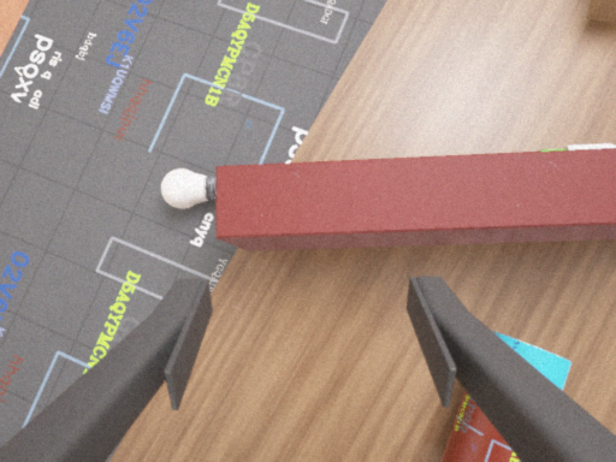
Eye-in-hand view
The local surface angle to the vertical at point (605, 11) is 0°.
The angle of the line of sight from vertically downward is 9°.
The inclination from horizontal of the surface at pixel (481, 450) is 36°.
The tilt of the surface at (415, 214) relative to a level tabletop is 0°.
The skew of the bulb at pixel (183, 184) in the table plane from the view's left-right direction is 0°.
